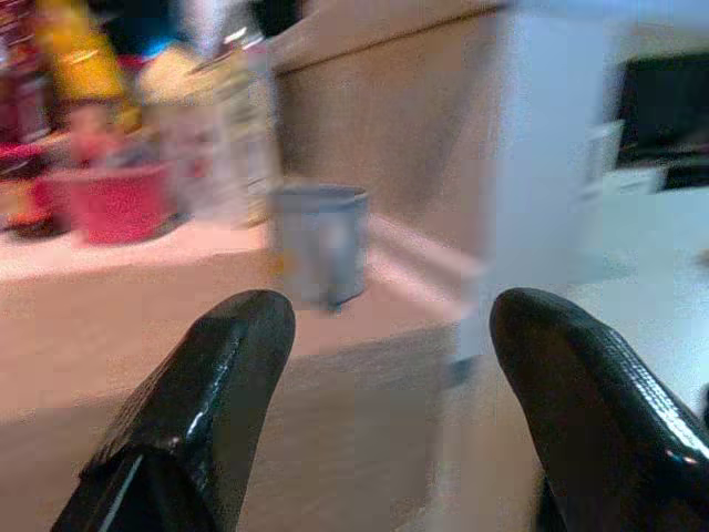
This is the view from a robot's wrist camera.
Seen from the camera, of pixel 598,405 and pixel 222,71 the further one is pixel 222,71.
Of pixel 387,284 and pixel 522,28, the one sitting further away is pixel 387,284.
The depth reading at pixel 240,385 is 2.8 in.
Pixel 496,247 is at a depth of 12.2 in.
